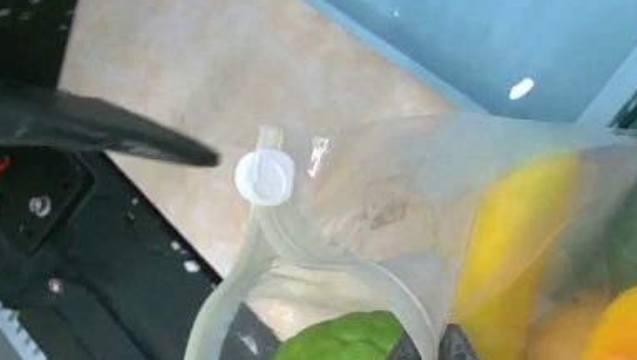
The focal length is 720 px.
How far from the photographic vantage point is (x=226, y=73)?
469mm

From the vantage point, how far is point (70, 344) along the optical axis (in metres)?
0.473

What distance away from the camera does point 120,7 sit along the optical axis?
1.725ft

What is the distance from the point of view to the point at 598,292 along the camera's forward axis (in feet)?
0.789

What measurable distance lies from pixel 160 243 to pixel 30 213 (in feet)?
0.336

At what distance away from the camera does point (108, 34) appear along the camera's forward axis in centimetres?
52.5

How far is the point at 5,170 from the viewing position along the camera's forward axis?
527 mm

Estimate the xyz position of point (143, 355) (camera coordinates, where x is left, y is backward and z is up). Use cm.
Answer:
(10.2, -44.6, -10.6)

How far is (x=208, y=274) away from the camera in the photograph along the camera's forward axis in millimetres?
443

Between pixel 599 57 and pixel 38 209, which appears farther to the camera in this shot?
pixel 38 209

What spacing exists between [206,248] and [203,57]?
0.402ft

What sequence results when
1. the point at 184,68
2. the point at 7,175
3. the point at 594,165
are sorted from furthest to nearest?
the point at 7,175
the point at 184,68
the point at 594,165

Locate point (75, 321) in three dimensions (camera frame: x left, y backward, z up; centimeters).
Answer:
(14.8, -47.5, -8.9)

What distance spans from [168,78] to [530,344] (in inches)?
12.84

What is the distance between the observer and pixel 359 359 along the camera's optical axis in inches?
9.14

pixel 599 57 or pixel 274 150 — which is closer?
pixel 274 150

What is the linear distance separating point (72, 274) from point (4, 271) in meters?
0.059
